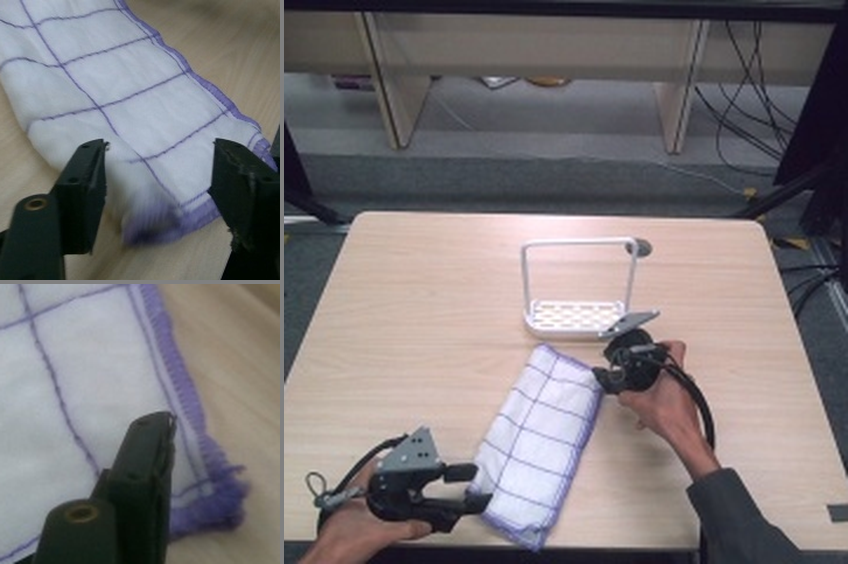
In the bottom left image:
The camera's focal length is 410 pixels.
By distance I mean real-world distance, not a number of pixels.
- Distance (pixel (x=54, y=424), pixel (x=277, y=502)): 79 mm
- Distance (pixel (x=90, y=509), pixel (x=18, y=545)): 71 mm
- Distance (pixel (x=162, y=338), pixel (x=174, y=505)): 59 mm
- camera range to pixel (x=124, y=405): 144 mm
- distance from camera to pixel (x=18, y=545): 132 mm
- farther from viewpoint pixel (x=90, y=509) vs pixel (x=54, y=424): Pixel (x=54, y=424)
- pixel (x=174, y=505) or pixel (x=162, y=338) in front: Pixel (x=174, y=505)
